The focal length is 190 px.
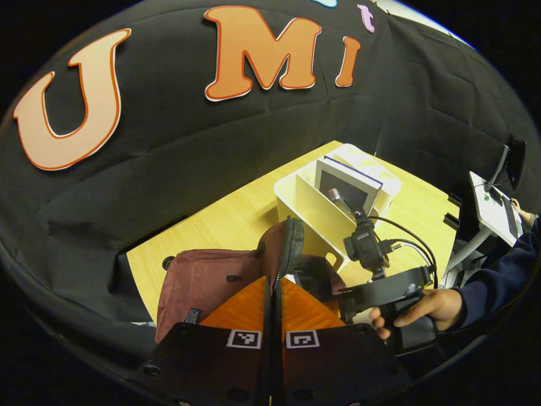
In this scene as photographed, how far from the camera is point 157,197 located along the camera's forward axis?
446 millimetres

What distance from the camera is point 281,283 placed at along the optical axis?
0.413 ft

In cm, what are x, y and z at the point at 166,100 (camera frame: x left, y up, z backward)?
(19.8, 22.2, -26.9)

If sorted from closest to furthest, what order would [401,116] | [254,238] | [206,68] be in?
1. [206,68]
2. [254,238]
3. [401,116]

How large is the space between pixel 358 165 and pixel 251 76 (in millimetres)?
403

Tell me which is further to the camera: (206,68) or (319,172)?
(319,172)

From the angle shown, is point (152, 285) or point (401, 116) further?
point (401, 116)

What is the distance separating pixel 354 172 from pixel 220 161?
1.170 feet

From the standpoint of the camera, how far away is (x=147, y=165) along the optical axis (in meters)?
0.355

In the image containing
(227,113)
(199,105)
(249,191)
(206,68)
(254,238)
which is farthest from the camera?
(249,191)

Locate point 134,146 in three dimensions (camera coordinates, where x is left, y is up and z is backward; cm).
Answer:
(28.0, 13.2, -29.8)

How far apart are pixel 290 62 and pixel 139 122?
1.315 feet

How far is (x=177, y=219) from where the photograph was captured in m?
0.574

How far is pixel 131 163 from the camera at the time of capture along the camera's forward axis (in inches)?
12.61

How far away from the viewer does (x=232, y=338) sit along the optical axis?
6.0 centimetres

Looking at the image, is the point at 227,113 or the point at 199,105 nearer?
the point at 199,105

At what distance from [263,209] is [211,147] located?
280 mm

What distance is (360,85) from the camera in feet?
2.132

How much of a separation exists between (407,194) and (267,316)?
73.6 cm

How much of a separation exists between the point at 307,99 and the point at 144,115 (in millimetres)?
496

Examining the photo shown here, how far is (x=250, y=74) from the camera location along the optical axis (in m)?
0.333

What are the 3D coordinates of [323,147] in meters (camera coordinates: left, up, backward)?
(-0.258, 0.301, -0.849)

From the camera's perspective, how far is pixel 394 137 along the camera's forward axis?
3.235 feet
